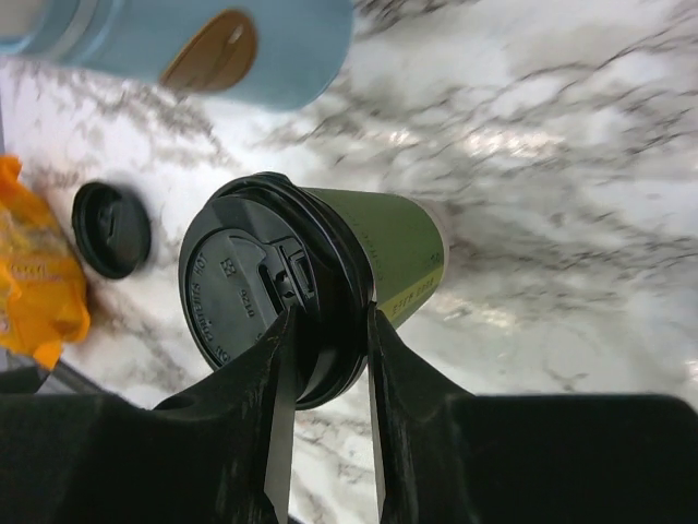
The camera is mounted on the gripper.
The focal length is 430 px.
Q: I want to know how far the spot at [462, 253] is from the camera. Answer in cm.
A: 24.0
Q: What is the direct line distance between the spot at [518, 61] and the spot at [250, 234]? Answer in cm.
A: 16.1
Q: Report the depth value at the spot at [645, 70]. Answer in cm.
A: 18.4
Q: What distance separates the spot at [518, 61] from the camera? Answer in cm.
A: 20.9
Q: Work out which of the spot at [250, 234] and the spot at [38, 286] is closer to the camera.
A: spot at [250, 234]
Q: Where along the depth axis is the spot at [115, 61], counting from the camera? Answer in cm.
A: 17.3
